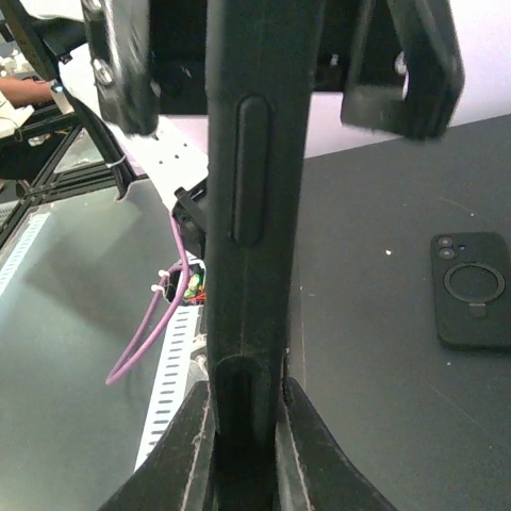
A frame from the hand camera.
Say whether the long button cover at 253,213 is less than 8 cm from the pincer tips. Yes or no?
yes
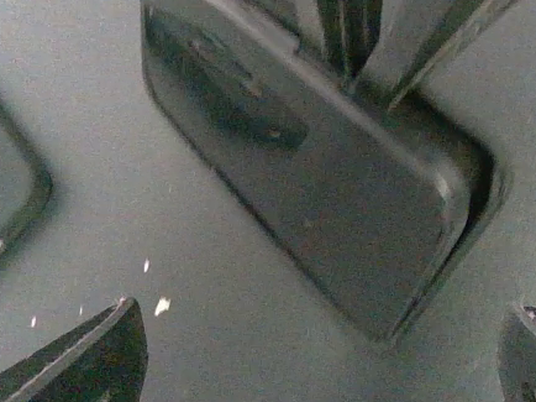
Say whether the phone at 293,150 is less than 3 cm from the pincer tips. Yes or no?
no
